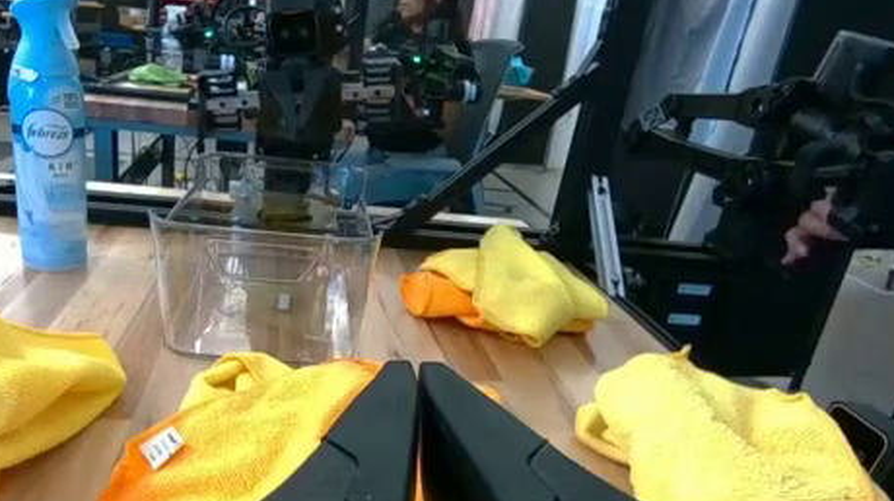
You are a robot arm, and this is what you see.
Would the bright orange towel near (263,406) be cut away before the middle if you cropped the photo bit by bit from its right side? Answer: no
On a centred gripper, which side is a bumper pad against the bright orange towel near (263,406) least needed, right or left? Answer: right
